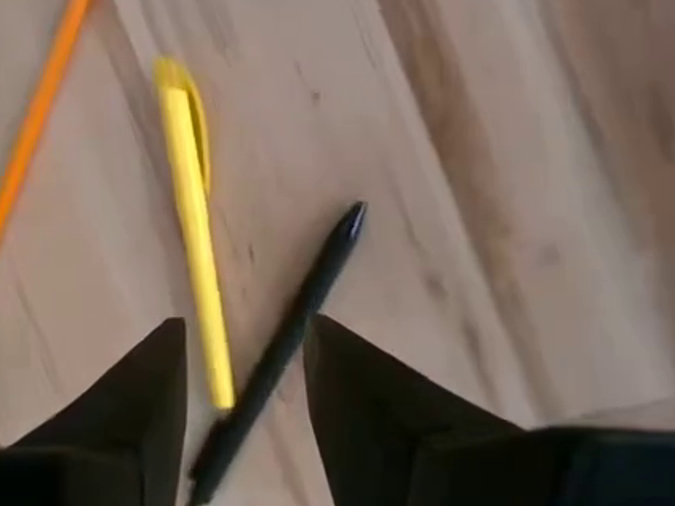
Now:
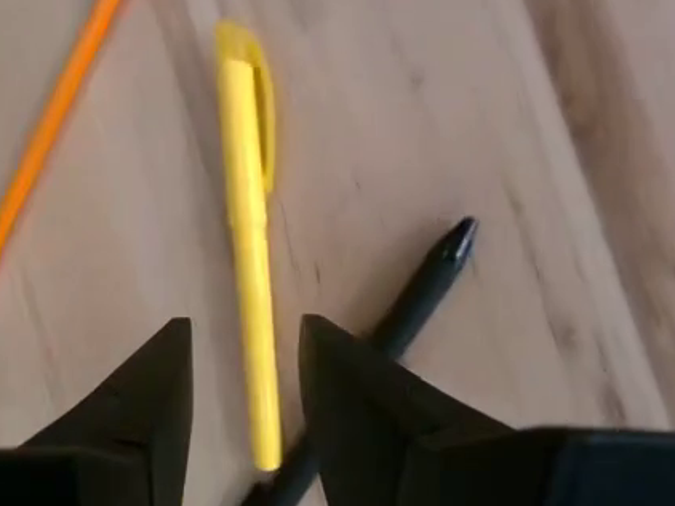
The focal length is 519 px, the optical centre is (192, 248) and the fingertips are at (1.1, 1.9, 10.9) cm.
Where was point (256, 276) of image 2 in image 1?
[203, 260]
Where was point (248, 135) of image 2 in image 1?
[188, 149]
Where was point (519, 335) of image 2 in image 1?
[401, 286]
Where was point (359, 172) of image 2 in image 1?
[277, 170]
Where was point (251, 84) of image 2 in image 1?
[187, 107]
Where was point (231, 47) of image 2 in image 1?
[168, 78]
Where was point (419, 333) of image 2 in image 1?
[329, 292]
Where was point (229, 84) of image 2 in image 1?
[169, 107]
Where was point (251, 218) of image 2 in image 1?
[197, 217]
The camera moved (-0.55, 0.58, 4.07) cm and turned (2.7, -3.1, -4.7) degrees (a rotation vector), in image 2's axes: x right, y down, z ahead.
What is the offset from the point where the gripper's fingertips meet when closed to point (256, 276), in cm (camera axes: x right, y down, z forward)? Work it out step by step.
Same point in image 1: (203, 260)
Lens distortion: small
With the camera's turn undone = (203, 260) rotated by (-2.7, 3.1, 4.7) degrees = (229, 287)
Disparity in x = 229 − 256 = -27 px
Pixels from centre = 229 − 192 = 37 px
Depth = (focal length × move right − pixels from centre × move ahead) ÷ disparity = (519 × (-0.55) − 37 × 4.07) ÷ (-27) = (-285.45 − 150.59) ÷ (-27) = -436.04 ÷ (-27) = 16.1 cm
Right of the camera = (x − centre x) × depth ÷ focal length = (256 − 192) × 16.1 ÷ 519 = 2.0 cm
Down from the camera = (y − centre y) × depth ÷ focal length = (276 − 248) × 16.1 ÷ 519 = 0.9 cm
Offset = (right, down, depth) − fingertips = (2.0, 0.9, 16.1) − (1.1, 1.9, 10.9) = (0.9, -1.0, 5.2) cm
Between the fingers? no
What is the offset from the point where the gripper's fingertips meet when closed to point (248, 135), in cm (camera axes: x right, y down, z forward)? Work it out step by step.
Same point in image 1: (188, 149)
Lens distortion: small
With the camera's turn undone = (188, 149) rotated by (-2.7, 3.1, 4.7) degrees = (223, 175)
Disparity in y = 175 − 135 = 40 px
Pixels from centre = 175 − 248 = -73 px
Depth = (focal length × move down − pixels from centre × move ahead) ÷ disparity = (519 × 0.58 − (-73) × 4.07) ÷ 40 = (301.02 − (-297.11)) ÷ 40 = 598.13 ÷ 40 = 15.0 cm
Right of the camera = (x − centre x) × depth ÷ focal length = (248 − 192) × 15.0 ÷ 519 = 1.6 cm
Down from the camera = (y − centre y) × depth ÷ focal length = (135 − 248) × 15.0 ÷ 519 = -3.3 cm
Offset = (right, down, depth) − fingertips = (1.6, -3.3, 15.0) − (1.1, 1.9, 10.9) = (0.5, -5.2, 4.1) cm
Between the fingers? no
